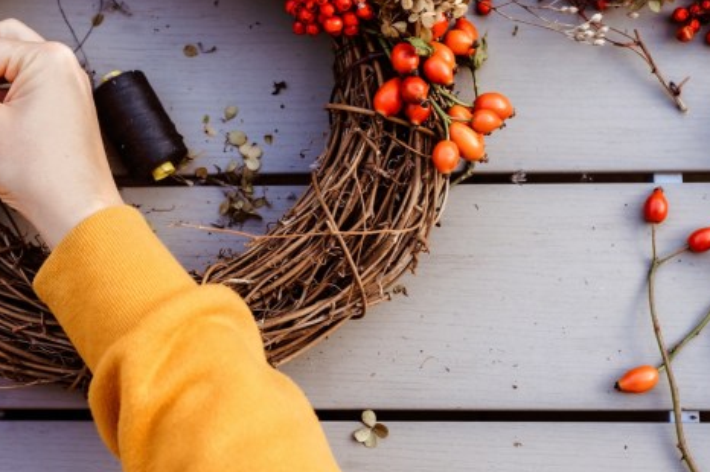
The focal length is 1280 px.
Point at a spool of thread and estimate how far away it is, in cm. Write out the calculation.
Pixel: (139, 125)
Edges: (107, 75), (169, 174)
Size in the image = sqrt((169 - 107)^2 + (174 - 75)^2) = 117 px
Physical size: about 6.2 cm
Distance from the camera = focal length * physical size / size in the image = 1280 * 6.2 / 117 = 67.8 cm
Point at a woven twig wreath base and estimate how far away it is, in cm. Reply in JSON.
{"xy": [268, 276], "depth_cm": 64.2}
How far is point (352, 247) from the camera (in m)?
0.65
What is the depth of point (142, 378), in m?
0.56
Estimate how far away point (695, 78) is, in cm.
71.3
